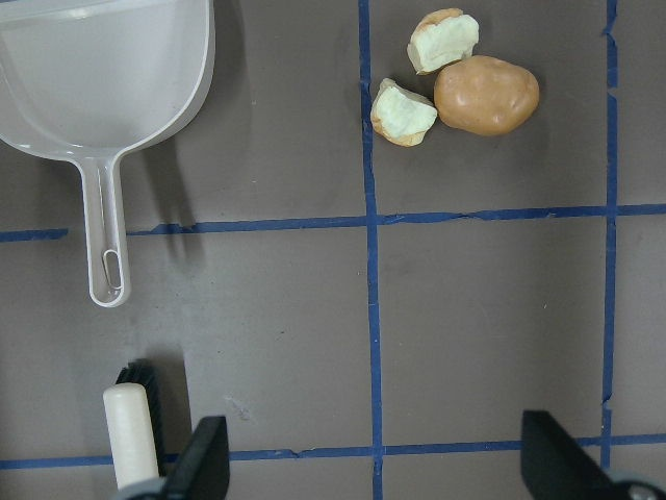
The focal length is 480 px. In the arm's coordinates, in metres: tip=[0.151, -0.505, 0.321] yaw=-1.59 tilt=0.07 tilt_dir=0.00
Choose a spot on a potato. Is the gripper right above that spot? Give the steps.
Potato: pixel (486, 96)
Spot straight below the gripper: (348, 295)
Error right in the image: about 0.124 m
Error up in the image: about 0.181 m
Image right, in the arm's axes = (cos(yaw), sin(yaw)) = (cos(-1.59), sin(-1.59)) = (-0.019, -1.000)
Image up, in the arm's axes = (-sin(yaw), cos(yaw)) = (1.000, -0.019)
Move = error right * image right + error up * image up = 0.124 * (-0.019, -1.000) + 0.181 * (1.000, -0.019) = (0.179, -0.127) m
New position = tip + move = (0.151, -0.505) + (0.179, -0.127) = (0.330, -0.632) m
Length of the move = sqrt(0.179^2 + (-0.127)^2) = 0.219 m
Lined up (within 0.02 m)? 0.219 >= 0.02, so no
